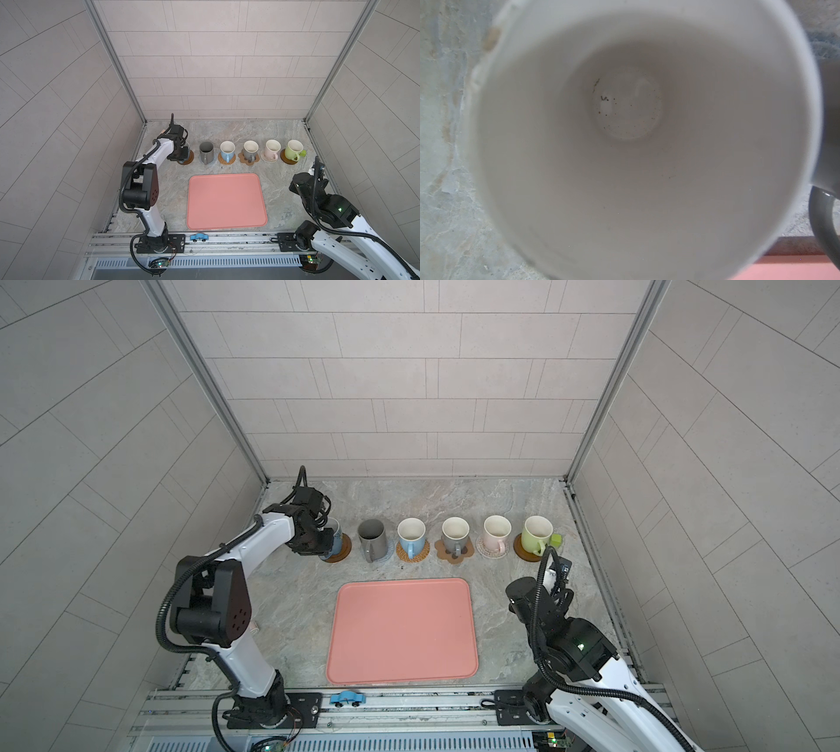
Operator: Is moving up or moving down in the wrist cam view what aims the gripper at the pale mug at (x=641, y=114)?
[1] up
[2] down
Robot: 1
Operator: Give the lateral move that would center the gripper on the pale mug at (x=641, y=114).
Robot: Right by 1.4cm.
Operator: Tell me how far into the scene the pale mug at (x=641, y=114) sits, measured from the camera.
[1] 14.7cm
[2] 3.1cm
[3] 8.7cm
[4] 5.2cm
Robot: 1
